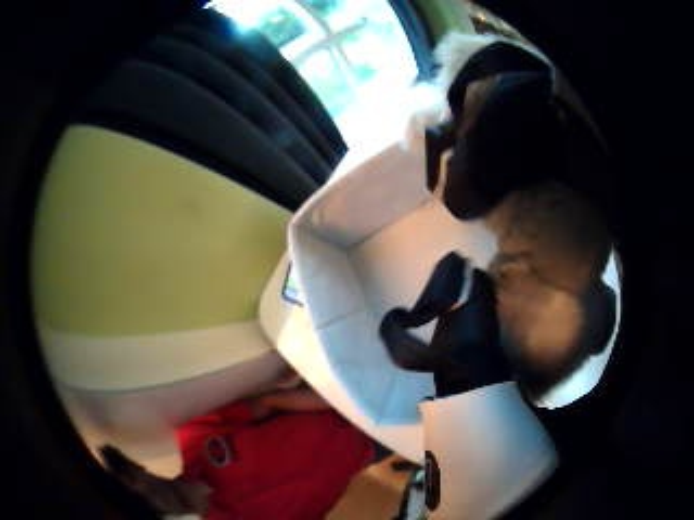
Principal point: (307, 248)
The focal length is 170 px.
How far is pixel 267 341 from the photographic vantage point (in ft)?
1.439

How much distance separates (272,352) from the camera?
418mm

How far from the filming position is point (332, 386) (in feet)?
0.998
